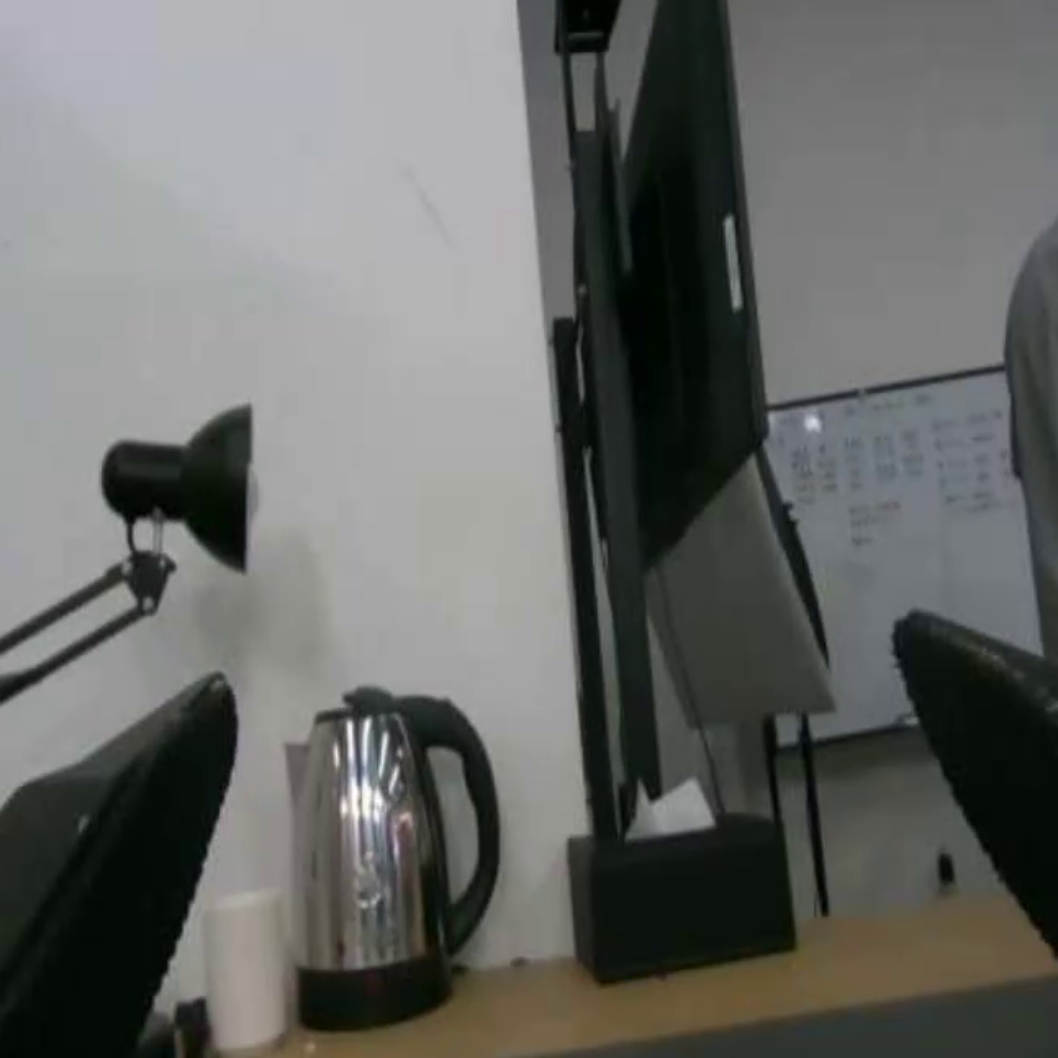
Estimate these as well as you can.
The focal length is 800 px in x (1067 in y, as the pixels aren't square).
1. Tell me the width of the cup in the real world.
0.2 feet
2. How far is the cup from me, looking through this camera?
2.3 feet
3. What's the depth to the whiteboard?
8.9 feet
